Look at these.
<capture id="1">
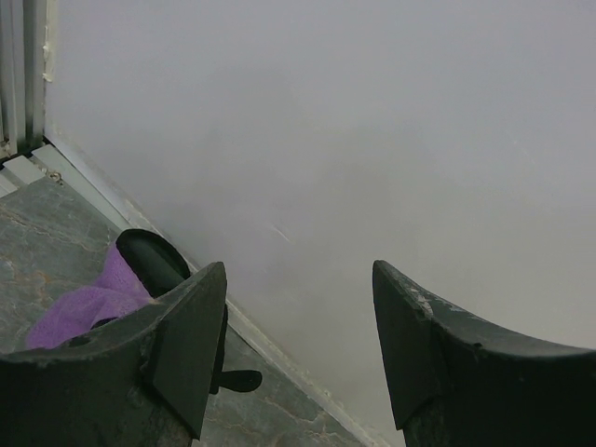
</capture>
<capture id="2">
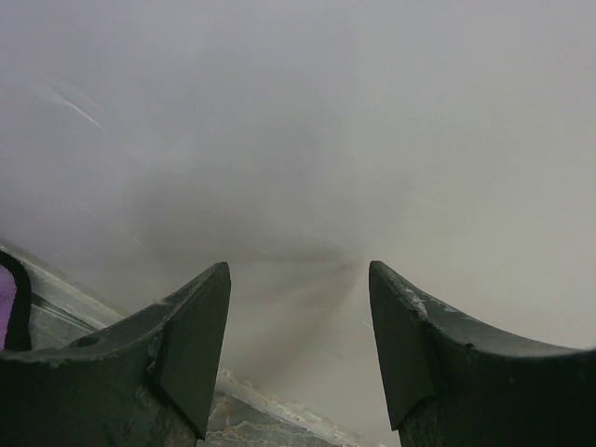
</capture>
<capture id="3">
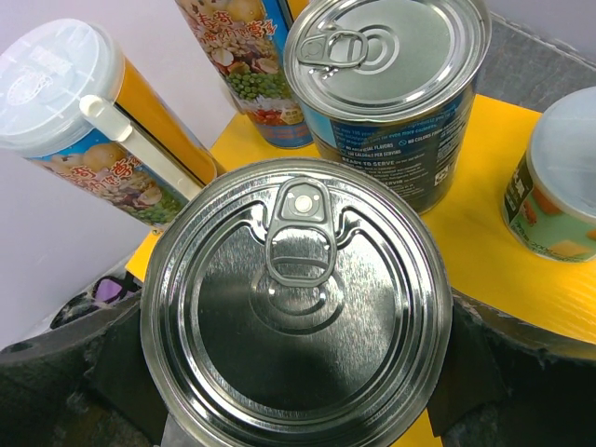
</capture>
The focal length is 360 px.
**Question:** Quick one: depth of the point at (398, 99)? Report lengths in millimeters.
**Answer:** The point at (398, 99) is at a depth of 143 mm.

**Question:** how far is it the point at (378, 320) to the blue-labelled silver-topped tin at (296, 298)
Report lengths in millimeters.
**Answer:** Going straight from the point at (378, 320) to the blue-labelled silver-topped tin at (296, 298) covers 23 mm.

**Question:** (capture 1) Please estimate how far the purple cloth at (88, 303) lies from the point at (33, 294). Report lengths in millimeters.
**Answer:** The straight-line distance between the purple cloth at (88, 303) and the point at (33, 294) is 87 mm.

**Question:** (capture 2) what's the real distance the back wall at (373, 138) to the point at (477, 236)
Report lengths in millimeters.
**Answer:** As the crow flies, the back wall at (373, 138) to the point at (477, 236) is 59 mm.

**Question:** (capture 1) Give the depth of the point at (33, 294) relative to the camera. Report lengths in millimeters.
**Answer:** The camera is separated from the point at (33, 294) by 301 mm.

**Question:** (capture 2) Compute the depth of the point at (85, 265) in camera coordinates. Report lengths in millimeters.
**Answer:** The camera sees the point at (85, 265) at a depth of 204 mm.

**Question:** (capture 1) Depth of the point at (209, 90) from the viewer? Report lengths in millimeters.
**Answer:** The distance between the lens and the point at (209, 90) is 258 mm.

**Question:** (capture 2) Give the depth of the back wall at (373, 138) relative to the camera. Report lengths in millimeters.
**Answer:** The estimated depth of the back wall at (373, 138) from the camera is 124 mm.

